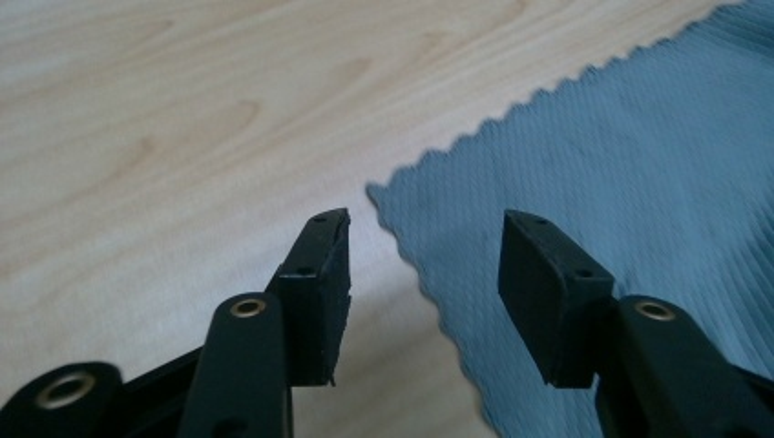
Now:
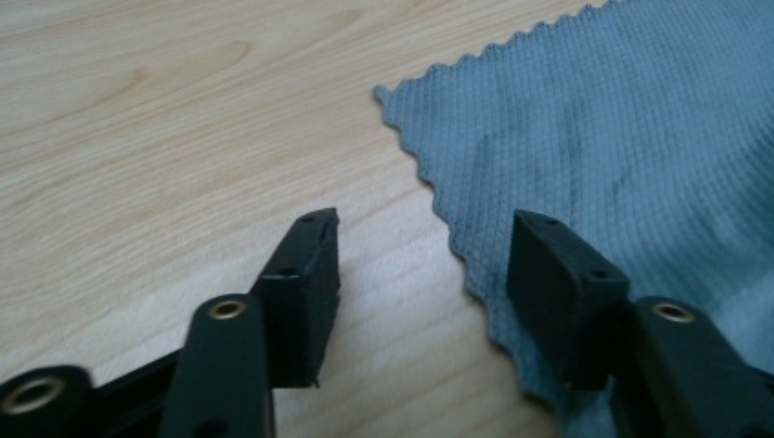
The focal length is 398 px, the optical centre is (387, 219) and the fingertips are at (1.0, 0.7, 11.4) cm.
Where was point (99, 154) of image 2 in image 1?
[117, 240]
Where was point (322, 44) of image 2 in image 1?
[331, 104]
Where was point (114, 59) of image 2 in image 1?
[119, 125]
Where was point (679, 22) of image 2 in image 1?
[682, 87]
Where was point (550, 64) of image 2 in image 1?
[549, 142]
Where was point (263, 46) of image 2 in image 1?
[272, 106]
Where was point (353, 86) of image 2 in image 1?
[364, 156]
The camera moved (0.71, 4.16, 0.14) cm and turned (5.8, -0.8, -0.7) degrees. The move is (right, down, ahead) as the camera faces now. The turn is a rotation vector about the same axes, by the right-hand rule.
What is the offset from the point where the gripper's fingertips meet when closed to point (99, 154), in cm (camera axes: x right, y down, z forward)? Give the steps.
Same point in image 1: (117, 240)
Lens distortion: small
With the camera's turn undone = (117, 240) rotated by (-5.8, 0.8, 0.7) degrees = (122, 277)
Shift in y = 277 - 154 = 123 px
Pixels from centre = 277 - 219 = 58 px
Depth = (focal length × move down - pixels from centre × move ahead) / shift = (398 × 4.16 - 58 × 0.14) / 123 = (1655.68 - 8.12) / 123 = 1647.56 / 123 = 13.4 cm
Right of the camera = (x - centre x) × depth / focal length = (99 - 387) × 13.4 / 398 = -9.7 cm
Down from the camera = (y - centre y) × depth / focal length = (154 - 219) × 13.4 / 398 = -2.2 cm
Offset = (right, down, depth) - fingertips = (-9.7, -2.2, 13.4) - (1.0, 0.7, 11.4) = (-10.7, -2.9, 2.0) cm
Would the fingertips close on that exact spot? no
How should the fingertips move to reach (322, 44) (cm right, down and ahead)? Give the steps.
Same point in image 1: (331, 104)
Lens distortion: small
With the camera's turn undone = (331, 104) rotated by (-5.8, 0.8, 0.7) degrees = (339, 146)
Shift in y = 146 - 44 = 102 px
Pixels from centre = 146 - 219 = -73 px
Depth = (focal length × move down - pixels from centre × move ahead) / shift = (398 × 4.16 - (-73) × 0.14) / 102 = (1655.68 - (-10.22)) / 102 = 1665.9 / 102 = 16.3 cm
Right of the camera = (x - centre x) × depth / focal length = (322 - 387) × 16.3 / 398 = -2.7 cm
Down from the camera = (y - centre y) × depth / focal length = (44 - 219) × 16.3 / 398 = -7.2 cm
Offset = (right, down, depth) - fingertips = (-2.7, -7.2, 16.3) - (1.0, 0.7, 11.4) = (-3.7, -7.9, 4.9) cm
Would the fingertips close on that exact spot? no
